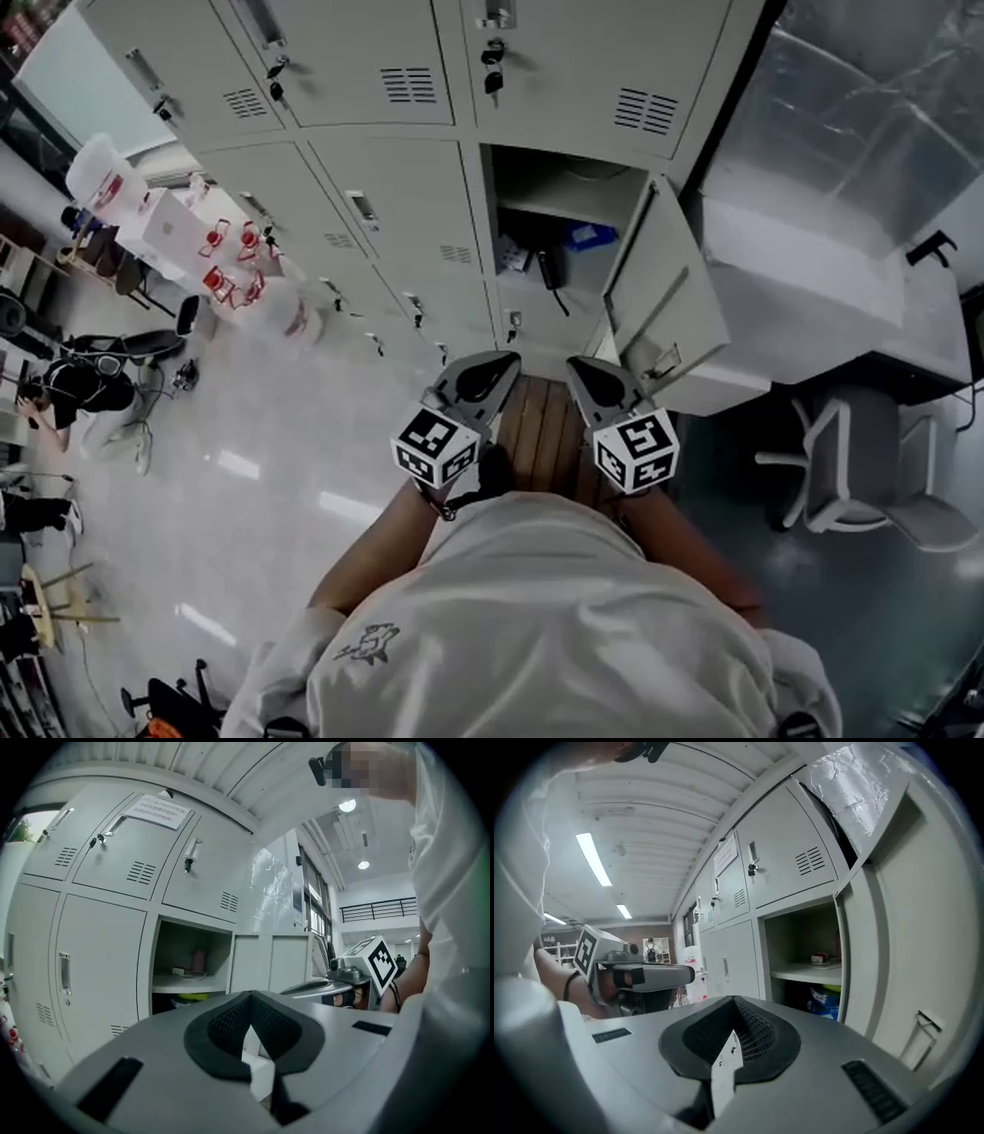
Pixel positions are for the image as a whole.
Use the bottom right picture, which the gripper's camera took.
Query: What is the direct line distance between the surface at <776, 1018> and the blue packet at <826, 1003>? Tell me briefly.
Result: Estimated: 49.5 cm.
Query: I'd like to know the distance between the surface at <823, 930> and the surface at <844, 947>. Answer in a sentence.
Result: It comes to 39.5 cm.
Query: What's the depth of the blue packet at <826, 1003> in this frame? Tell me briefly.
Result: Looks like 36.7 cm.
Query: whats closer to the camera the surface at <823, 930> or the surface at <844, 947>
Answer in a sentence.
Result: The closer one is the surface at <844, 947>.
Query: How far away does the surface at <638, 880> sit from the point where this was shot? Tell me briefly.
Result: Close to 190.2 cm.
